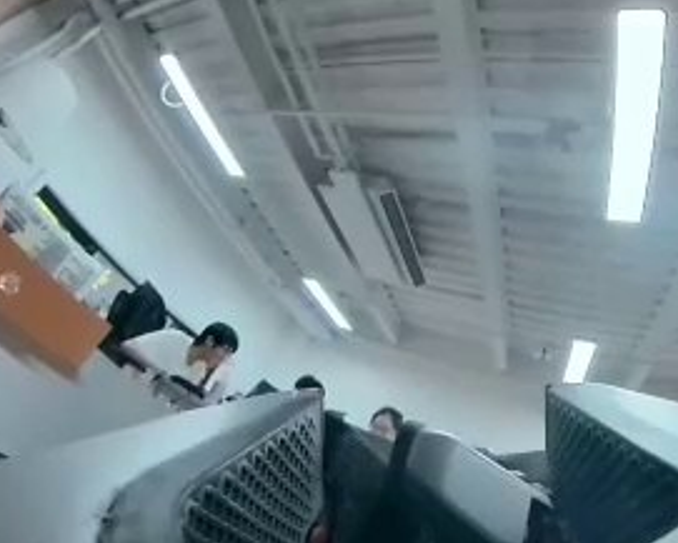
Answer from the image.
Estimate depth: point (263, 168).
[A] 5.83 meters
[B] 3.79 meters
-> [B] 3.79 meters
Which sits further from the lens, point (361, 28) or point (308, 151)?
[A] point (361, 28)
[B] point (308, 151)
-> [B] point (308, 151)
How far away does point (178, 76) sit from the point where this was shot?
[A] 1.48 meters
[B] 3.94 meters
[C] 2.42 meters
-> [C] 2.42 meters
how far away is point (266, 324) from the camera in this shot
[A] 3.07 meters
[B] 1.57 meters
[C] 6.01 meters
-> [C] 6.01 meters
In the actual world, point (396, 253) is how far from point (263, 168)?
[A] 1.60 meters
[B] 2.52 meters
[C] 6.23 meters
[D] 3.96 meters
-> [A] 1.60 meters
What is the true 3D distance from point (178, 76) to point (361, 28)?
[A] 2.36 meters
[B] 0.43 meters
[C] 1.34 meters
[D] 0.76 meters
-> [C] 1.34 meters
